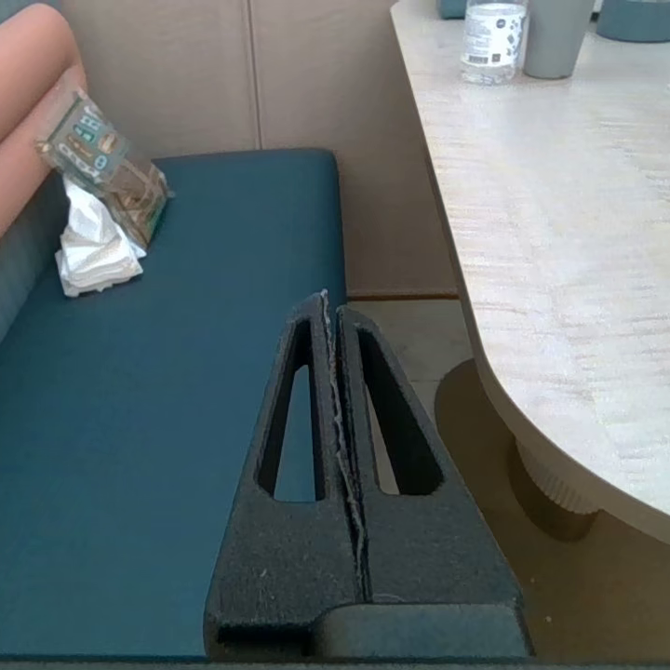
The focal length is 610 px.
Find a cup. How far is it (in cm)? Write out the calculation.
Location: (544, 57)
Edges: (527, 36), (582, 40)
Span in pixels = √((582 − 527)² + (40 − 36)²) = 55 px
Real span ≈ 6.6 cm
Distance = focal length × real span / span in pixels = 610 × 6.6 / 55 = 73.2 cm
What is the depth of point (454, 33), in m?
0.95
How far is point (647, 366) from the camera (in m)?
0.37
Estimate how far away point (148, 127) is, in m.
1.39
